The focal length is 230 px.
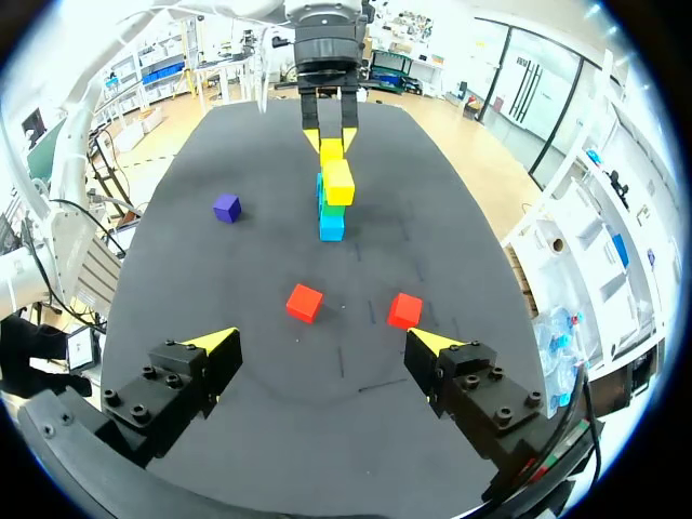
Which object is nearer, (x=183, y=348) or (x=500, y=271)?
(x=183, y=348)

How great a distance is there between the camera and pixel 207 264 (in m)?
0.281

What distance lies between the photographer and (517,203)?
71.61 inches

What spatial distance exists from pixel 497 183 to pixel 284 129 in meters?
2.508

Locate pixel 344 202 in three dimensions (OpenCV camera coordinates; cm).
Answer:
(1.6, -5.9, 27.2)

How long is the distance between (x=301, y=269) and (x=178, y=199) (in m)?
0.273

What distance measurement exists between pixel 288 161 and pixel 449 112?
4167mm

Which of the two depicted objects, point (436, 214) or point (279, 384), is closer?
point (279, 384)

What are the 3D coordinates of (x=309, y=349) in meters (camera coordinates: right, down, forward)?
(-0.024, 0.109, 0.237)

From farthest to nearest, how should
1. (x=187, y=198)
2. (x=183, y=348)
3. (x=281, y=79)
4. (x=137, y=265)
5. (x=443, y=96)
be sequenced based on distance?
(x=443, y=96)
(x=281, y=79)
(x=187, y=198)
(x=137, y=265)
(x=183, y=348)

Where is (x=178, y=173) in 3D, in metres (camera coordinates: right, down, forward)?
(-0.323, -0.166, 0.386)

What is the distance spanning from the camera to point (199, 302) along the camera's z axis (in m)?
0.251

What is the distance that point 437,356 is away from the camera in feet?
0.239

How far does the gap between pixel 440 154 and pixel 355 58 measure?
1.447ft

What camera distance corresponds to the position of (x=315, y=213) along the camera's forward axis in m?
0.349

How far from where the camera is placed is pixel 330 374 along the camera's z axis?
8.79 inches

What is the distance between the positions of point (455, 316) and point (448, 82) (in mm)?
5524

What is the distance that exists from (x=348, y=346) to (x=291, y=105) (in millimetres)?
687

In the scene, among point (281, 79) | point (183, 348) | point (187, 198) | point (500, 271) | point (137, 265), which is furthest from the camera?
point (281, 79)

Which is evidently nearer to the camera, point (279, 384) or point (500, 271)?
point (279, 384)

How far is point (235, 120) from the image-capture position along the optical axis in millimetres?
529

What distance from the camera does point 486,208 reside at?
1678 millimetres

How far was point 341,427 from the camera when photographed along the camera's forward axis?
0.189 metres
